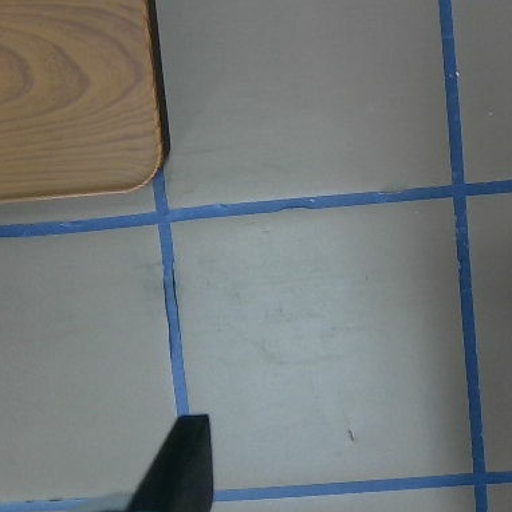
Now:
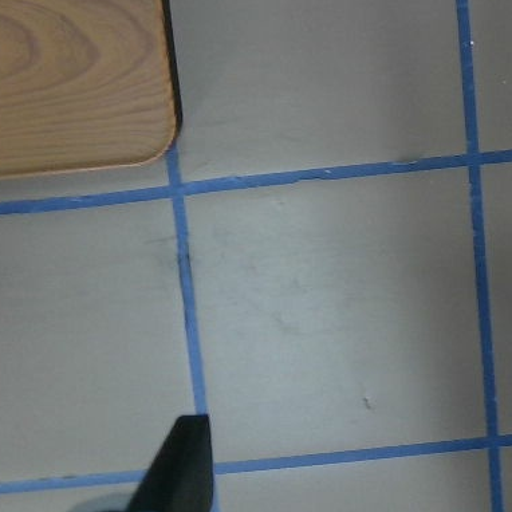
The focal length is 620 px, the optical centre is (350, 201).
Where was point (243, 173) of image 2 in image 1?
[229, 201]
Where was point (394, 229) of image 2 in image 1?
[379, 260]
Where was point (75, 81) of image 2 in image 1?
[66, 109]
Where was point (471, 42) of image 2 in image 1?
[456, 73]
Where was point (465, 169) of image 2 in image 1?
[451, 200]
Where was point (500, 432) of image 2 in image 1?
[487, 468]
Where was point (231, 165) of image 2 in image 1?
[217, 193]
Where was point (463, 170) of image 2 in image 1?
[448, 201]
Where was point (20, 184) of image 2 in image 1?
[12, 209]
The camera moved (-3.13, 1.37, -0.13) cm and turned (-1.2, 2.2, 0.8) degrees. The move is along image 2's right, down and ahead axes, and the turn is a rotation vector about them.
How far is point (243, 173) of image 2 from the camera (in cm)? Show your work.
In image 1: (229, 201)
Lens distortion: small
Corrected for the turn = (229, 201) rotated by (1.2, -2.2, -0.8) degrees = (204, 190)
Disparity in x = 204 - 243 = -39 px
Pixels from centre = 204 - 350 = -146 px
Depth = (focal length * move right - pixels from centre * move ahead) / disparity = (620 * (-3.13) - (-146) * (-0.13)) / (-39) = (-1940.6 - 18.98) / (-39) = -1959.58 / (-39) = 50.2 cm
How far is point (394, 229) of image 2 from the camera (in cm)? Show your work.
In image 1: (379, 260)
Lens distortion: small
Corrected for the turn = (379, 260) rotated by (1.2, -2.2, -0.8) degrees = (356, 247)
Disparity in x = 356 - 394 = -38 px
Pixels from centre = 356 - 350 = 6 px
Depth = (focal length * move right - pixels from centre * move ahead) / disparity = (620 * (-3.13) - 6 * (-0.13)) / (-38) = (-1940.6 - (-0.78)) / (-38) = -1939.82 / (-38) = 51.0 cm
